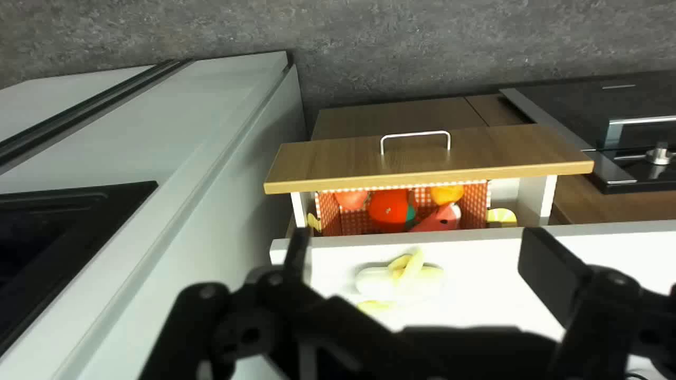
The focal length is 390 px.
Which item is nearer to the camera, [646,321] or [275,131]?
[646,321]

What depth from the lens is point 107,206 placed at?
1.319ft

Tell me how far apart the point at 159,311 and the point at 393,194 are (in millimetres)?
371

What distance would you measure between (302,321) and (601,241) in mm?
574

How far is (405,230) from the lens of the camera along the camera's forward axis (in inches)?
24.66

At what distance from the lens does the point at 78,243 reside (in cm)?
34.7

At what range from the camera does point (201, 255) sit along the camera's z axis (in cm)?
51.1

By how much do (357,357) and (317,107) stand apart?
131.0cm

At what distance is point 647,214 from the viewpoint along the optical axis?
56.4cm

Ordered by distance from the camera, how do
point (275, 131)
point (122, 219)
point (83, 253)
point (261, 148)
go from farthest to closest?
point (275, 131), point (261, 148), point (122, 219), point (83, 253)

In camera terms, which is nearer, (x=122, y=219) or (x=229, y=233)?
(x=122, y=219)

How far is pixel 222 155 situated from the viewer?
62.3 cm

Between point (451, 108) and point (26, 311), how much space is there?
101.4cm

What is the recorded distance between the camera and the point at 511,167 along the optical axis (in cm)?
51.9

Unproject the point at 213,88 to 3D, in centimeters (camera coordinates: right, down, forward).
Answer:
(-27.9, -22.9, 86.4)

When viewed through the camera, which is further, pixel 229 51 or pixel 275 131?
pixel 229 51

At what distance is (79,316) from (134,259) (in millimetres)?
75

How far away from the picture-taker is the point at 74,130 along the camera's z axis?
2.279ft

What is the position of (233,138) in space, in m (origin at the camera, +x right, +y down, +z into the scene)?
(-0.183, -0.092, 0.672)

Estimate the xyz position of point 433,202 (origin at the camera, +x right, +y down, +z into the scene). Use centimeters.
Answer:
(15.6, 1.9, 63.5)

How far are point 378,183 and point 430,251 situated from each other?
0.407 feet

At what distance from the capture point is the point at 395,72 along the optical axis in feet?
4.157

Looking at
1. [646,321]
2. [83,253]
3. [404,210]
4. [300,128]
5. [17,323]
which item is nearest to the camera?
[646,321]
